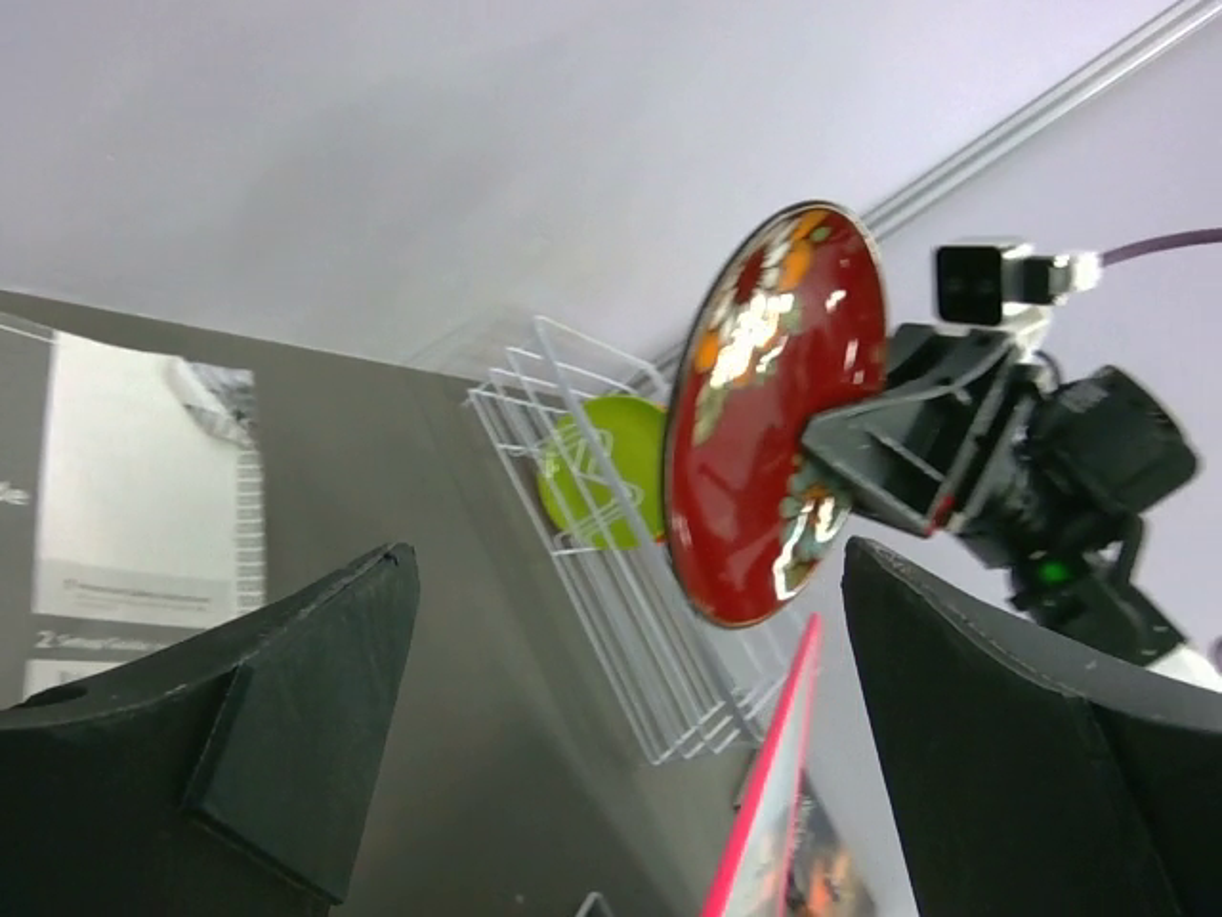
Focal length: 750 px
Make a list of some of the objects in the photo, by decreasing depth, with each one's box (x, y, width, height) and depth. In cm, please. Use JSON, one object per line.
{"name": "white dish rack", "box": [470, 317, 336, 447], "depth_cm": 76.4}
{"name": "green plate", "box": [537, 395, 129, 153], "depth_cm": 71.9}

